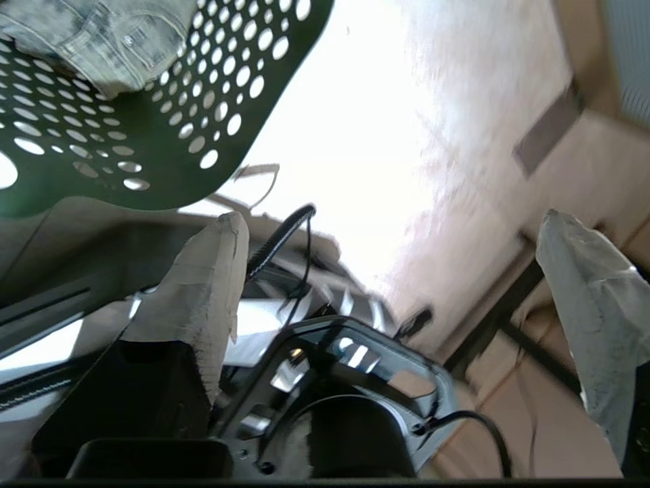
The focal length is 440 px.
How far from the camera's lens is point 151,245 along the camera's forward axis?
2.139 feet

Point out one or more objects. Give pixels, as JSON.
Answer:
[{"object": "grey-green garment", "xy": [106, 41]}]

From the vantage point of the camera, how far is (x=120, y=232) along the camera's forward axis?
0.661 meters

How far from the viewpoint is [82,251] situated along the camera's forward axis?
25.64 inches

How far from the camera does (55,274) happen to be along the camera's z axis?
647 mm

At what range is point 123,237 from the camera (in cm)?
65.6
